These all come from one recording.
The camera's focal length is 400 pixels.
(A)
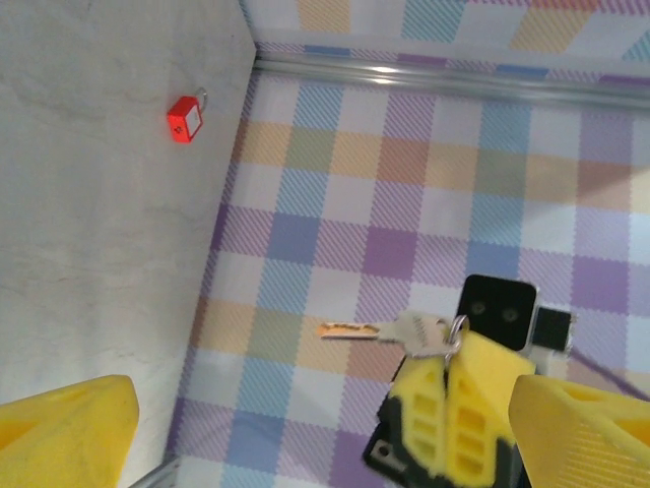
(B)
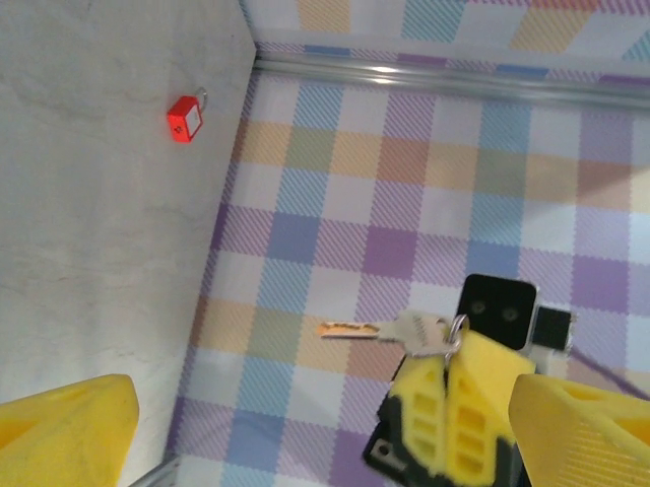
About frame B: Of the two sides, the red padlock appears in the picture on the left.
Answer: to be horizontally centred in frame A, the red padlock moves right.
